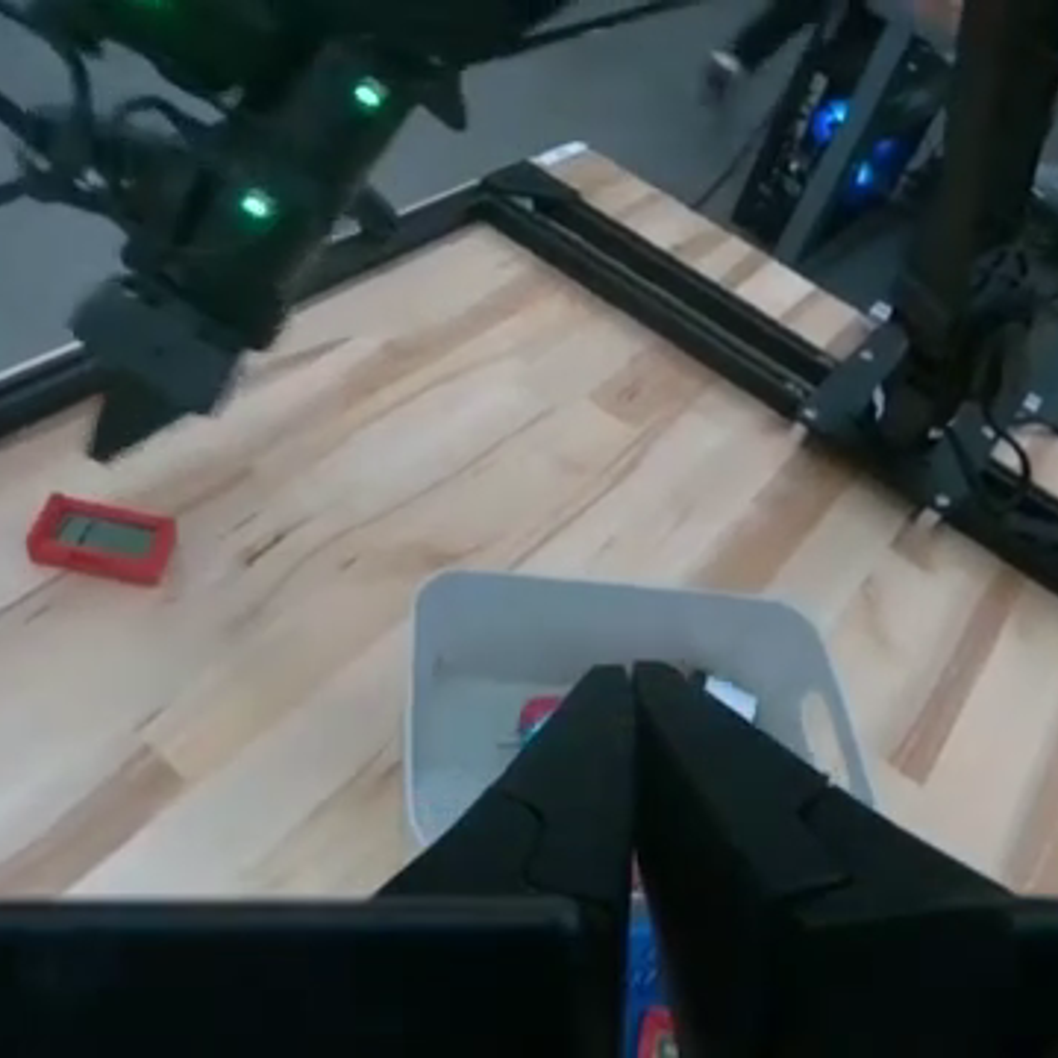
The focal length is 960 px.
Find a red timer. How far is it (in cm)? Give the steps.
Pixel: (89, 539)
Endpoints: (33, 525), (171, 555)
Span in pixels = sqrt((171 - 33)**2 + (555 - 525)**2) = 141 px
Physical span ~ 6.8 cm
Distance = focal length * physical span / span in pixels = 960 * 6.8 / 141 = 46.3 cm
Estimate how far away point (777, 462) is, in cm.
66.0
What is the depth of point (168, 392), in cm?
33.0
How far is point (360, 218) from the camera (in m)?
0.690
